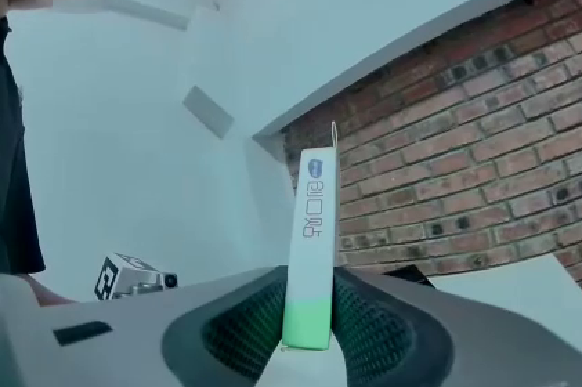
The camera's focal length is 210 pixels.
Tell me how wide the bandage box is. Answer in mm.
roughly 23 millimeters
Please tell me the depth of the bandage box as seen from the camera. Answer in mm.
roughly 110 millimeters
